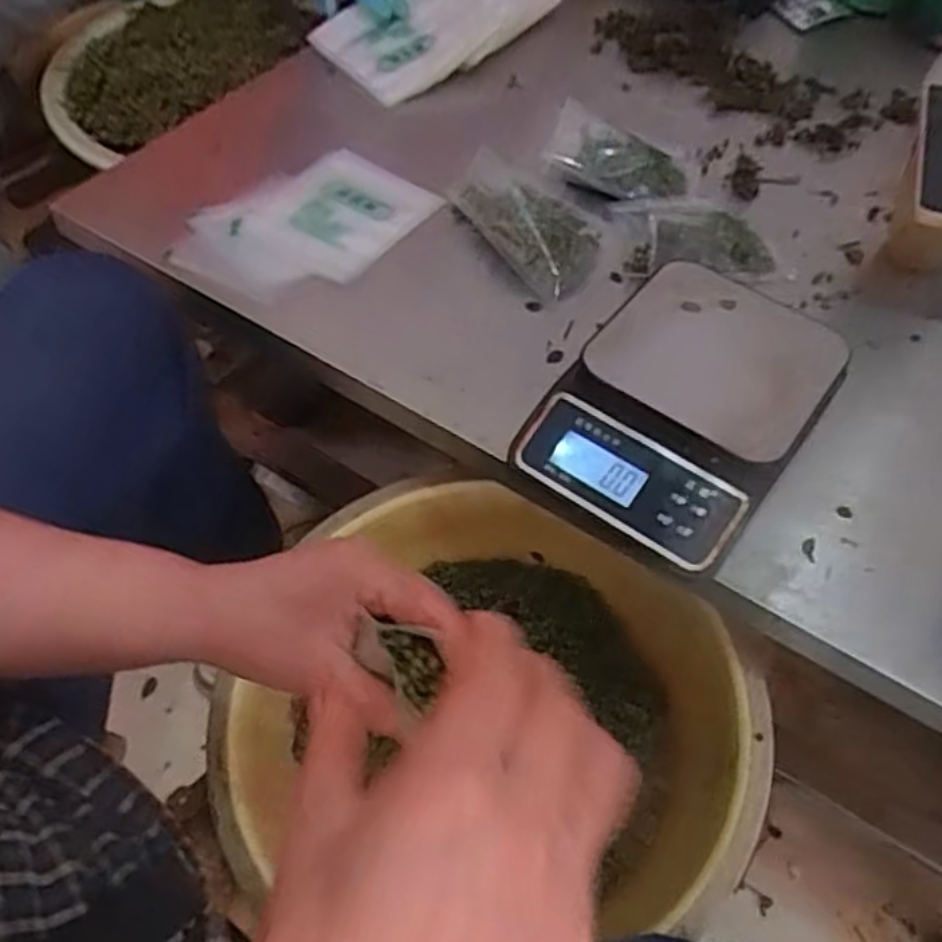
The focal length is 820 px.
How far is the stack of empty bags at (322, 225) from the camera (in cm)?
64.6
